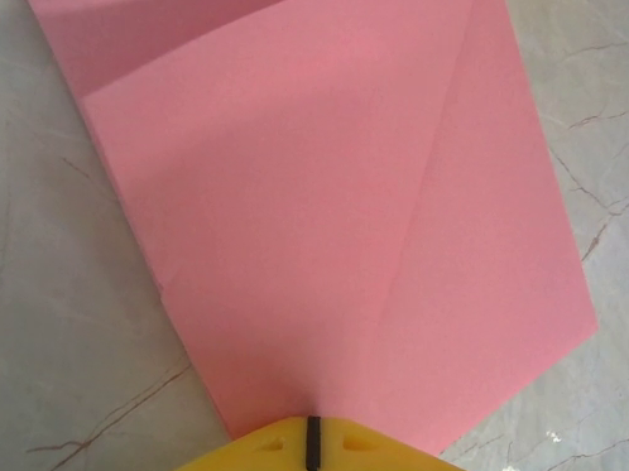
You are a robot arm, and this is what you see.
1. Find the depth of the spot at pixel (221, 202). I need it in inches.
~3.3 inches.
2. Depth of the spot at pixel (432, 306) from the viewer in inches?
~4.1 inches.
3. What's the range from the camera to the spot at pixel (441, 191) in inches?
~4.1 inches.
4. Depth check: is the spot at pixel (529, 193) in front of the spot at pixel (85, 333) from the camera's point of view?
No.
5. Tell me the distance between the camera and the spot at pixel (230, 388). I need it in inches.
~3.3 inches.
